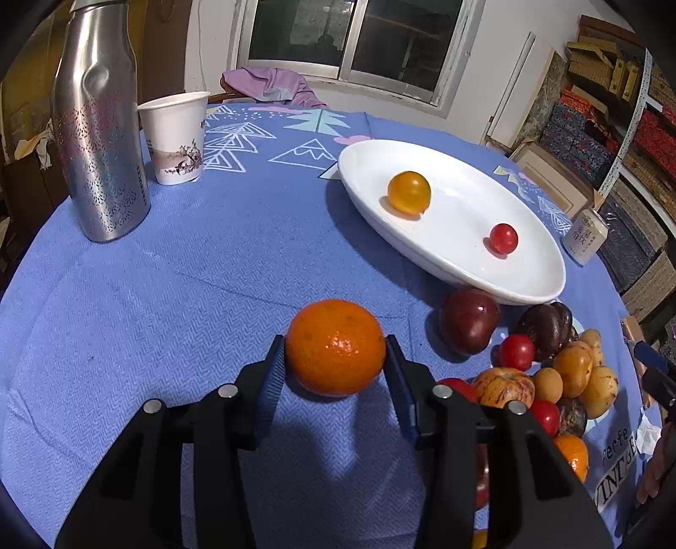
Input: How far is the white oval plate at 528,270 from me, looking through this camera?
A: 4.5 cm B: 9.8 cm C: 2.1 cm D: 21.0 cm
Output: D: 21.0 cm
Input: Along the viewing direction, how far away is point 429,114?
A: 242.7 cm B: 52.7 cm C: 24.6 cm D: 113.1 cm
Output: D: 113.1 cm
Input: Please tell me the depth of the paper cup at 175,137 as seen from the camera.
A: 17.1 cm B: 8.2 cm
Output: A: 17.1 cm
